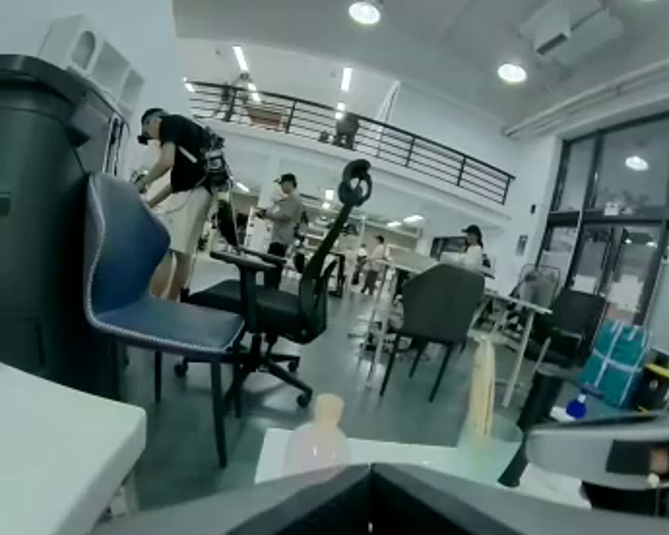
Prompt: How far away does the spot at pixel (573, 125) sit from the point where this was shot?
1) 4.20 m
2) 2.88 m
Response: 1

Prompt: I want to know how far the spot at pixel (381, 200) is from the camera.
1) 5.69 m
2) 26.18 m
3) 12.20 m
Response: 1

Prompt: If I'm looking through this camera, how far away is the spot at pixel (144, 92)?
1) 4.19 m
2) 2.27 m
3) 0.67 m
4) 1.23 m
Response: 2

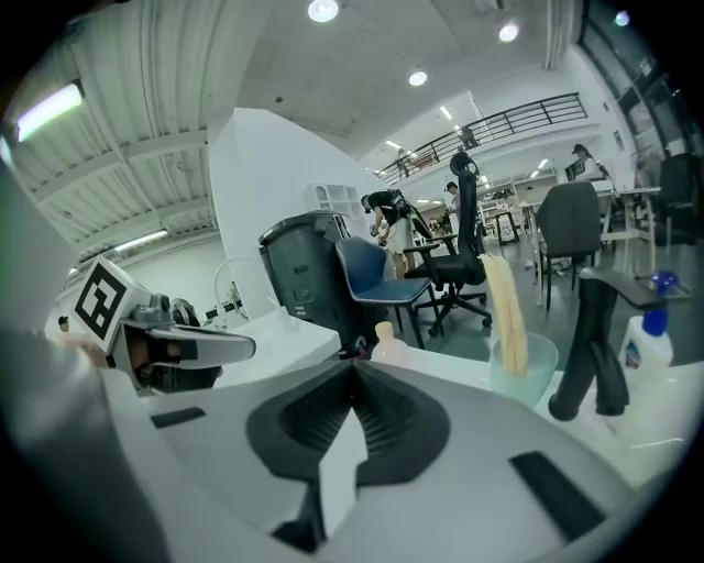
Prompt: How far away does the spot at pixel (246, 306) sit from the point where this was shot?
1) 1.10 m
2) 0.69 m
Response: 1

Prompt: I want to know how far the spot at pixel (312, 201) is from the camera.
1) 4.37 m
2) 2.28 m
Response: 2

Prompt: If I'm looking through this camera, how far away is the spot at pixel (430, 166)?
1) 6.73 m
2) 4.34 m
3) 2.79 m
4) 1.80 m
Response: 2

